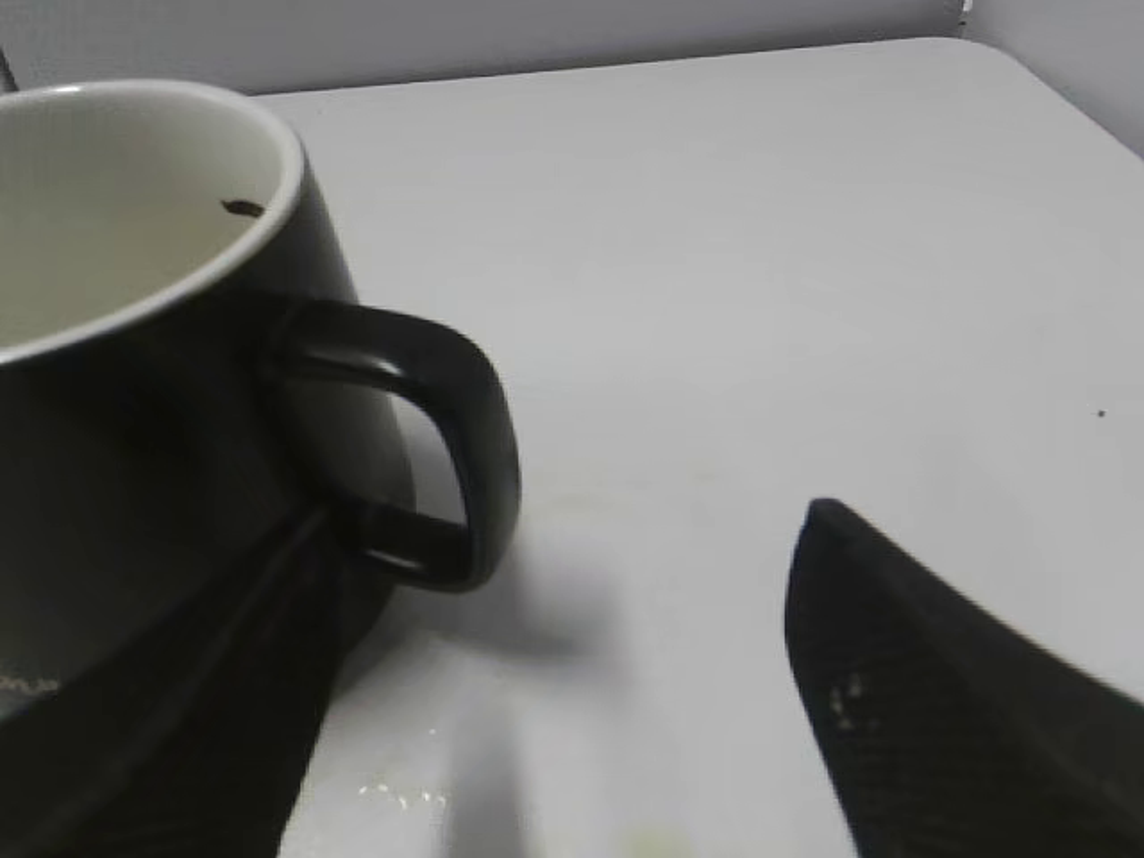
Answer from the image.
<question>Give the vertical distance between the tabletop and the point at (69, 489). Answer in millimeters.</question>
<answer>It's 68 millimeters up.</answer>
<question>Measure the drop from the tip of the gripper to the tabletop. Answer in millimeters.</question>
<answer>The drop is 48 millimeters.</answer>
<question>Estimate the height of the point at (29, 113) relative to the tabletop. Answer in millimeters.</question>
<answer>It's 83 millimeters up.</answer>
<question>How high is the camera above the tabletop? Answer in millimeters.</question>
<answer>The camera is at 150 millimeters.</answer>
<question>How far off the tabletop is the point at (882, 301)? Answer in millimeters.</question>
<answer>It's 0 millimeters up.</answer>
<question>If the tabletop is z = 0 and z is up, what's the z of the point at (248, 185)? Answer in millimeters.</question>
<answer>It's 73 millimeters up.</answer>
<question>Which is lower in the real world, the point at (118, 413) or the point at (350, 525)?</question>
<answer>The point at (350, 525) is lower.</answer>
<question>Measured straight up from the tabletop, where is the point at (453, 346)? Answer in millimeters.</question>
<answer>It's 71 millimeters up.</answer>
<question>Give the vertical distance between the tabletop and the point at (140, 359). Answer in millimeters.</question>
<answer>Its height is 81 millimeters.</answer>
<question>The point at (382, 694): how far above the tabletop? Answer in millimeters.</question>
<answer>It's 0 millimeters up.</answer>
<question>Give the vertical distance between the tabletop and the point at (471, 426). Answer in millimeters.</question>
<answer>Its height is 63 millimeters.</answer>
